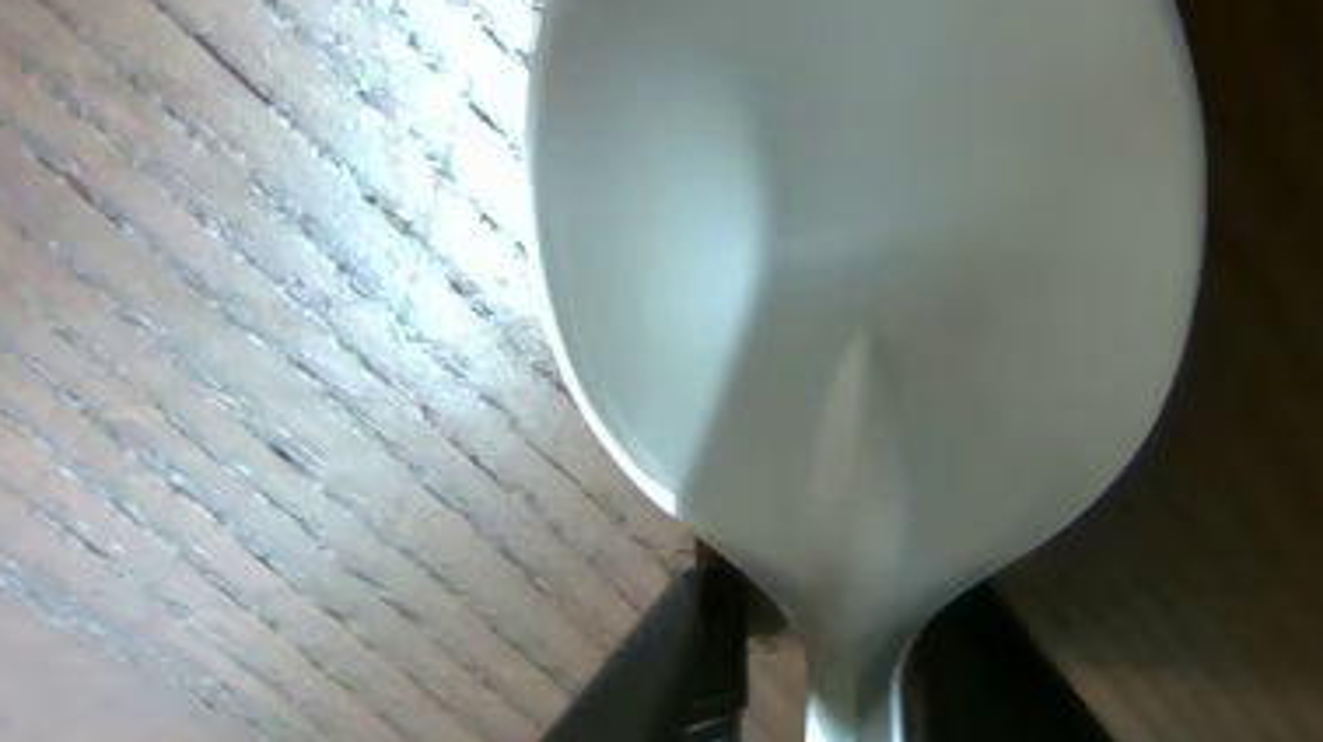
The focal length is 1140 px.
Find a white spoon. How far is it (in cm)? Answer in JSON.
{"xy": [869, 120], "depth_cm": 6.5}
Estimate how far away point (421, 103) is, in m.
0.074
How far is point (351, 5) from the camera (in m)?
0.070
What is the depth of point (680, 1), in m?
0.063
